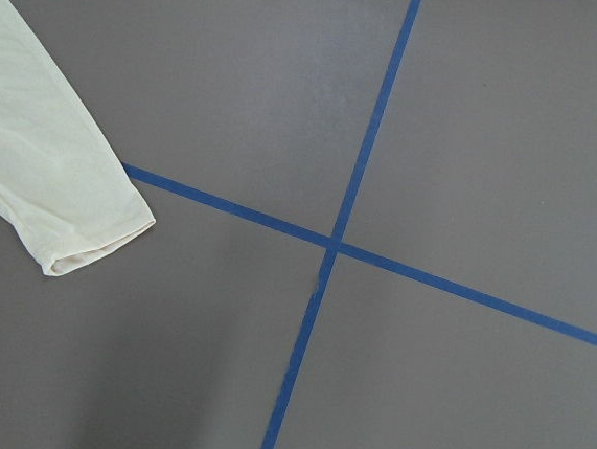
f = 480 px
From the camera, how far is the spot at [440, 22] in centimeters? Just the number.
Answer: 48.7
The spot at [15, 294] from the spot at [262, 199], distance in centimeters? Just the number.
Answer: 21.2
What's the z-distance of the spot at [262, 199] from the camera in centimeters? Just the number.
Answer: 42.4
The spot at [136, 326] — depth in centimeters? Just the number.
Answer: 38.8
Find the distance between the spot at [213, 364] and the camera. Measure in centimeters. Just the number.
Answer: 38.8
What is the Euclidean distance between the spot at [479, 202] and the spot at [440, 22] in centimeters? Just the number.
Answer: 18.9
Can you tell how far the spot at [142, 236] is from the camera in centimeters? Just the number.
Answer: 40.5
